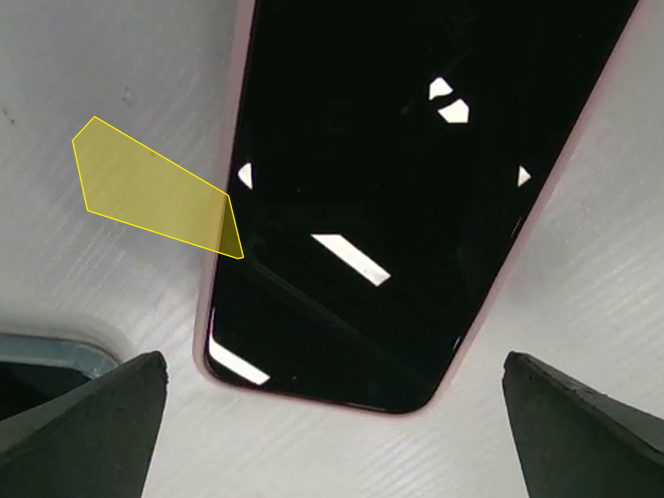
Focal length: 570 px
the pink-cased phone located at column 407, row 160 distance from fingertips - 5.6 centimeters
